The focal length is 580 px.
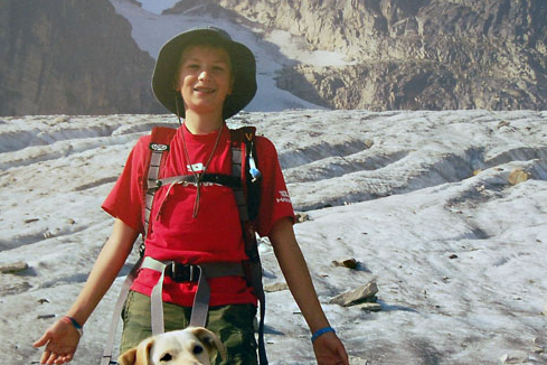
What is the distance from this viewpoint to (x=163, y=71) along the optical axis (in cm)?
301

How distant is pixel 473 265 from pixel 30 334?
6996 millimetres

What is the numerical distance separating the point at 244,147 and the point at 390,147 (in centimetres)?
2013

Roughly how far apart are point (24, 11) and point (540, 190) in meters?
72.0

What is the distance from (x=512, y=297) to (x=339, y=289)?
8.17ft

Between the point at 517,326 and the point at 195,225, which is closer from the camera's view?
the point at 195,225

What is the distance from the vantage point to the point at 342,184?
16040mm

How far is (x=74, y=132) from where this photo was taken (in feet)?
77.0

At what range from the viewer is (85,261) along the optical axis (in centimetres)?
921

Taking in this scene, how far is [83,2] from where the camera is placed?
7937cm

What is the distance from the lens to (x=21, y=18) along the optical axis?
7192cm

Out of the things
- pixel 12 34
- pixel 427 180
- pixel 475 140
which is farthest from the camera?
pixel 12 34

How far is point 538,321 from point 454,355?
6.04 ft

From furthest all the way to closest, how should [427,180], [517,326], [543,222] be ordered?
[427,180] > [543,222] > [517,326]

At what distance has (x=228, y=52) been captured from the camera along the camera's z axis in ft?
9.71

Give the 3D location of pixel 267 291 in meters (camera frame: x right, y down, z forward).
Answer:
(-0.08, 1.44, 7.68)

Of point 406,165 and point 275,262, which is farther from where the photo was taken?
point 406,165

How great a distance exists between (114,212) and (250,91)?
0.94 m

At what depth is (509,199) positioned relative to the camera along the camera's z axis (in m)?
14.6

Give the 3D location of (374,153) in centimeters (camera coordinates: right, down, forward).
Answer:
(357, -101, 2099)

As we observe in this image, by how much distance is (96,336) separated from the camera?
5.85 meters

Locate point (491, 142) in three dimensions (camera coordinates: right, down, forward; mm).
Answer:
(8854, -1607, 24210)

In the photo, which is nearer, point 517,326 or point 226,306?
point 226,306
